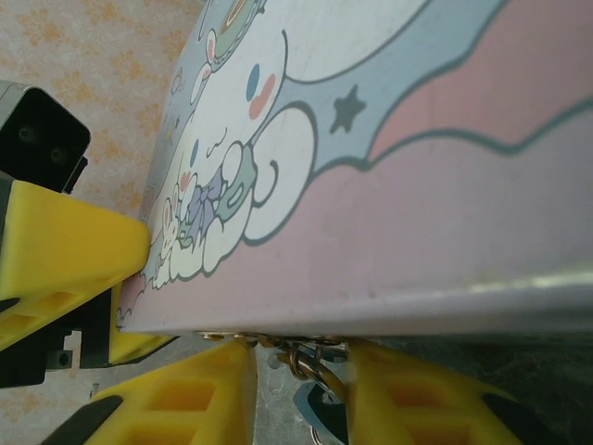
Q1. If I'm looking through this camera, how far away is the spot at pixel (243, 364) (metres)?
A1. Roughly 0.076 m.

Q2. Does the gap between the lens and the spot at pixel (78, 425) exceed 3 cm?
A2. Yes.

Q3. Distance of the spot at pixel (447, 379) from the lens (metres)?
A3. Roughly 0.069 m.

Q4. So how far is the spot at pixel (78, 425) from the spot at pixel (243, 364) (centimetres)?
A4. Roughly 3.0 cm.

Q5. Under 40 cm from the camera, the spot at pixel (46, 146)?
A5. Yes.

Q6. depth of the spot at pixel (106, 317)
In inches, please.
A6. Roughly 6.9 in.

